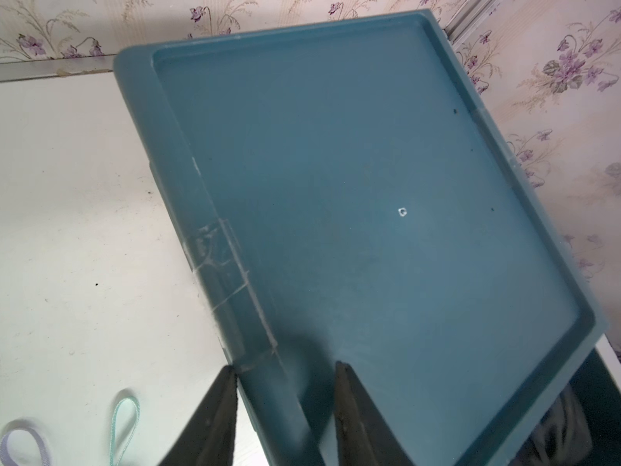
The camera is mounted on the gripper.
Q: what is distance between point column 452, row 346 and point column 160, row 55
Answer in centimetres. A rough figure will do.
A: I'd say 17cm.
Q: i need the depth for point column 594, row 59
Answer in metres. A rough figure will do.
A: Somewhere near 0.50m.
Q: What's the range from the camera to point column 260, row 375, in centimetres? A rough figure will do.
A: It's 8cm away.
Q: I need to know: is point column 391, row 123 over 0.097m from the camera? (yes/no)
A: yes
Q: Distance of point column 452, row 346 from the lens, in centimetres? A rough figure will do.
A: It's roughly 12cm from the lens.
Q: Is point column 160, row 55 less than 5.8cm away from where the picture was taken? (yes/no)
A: no
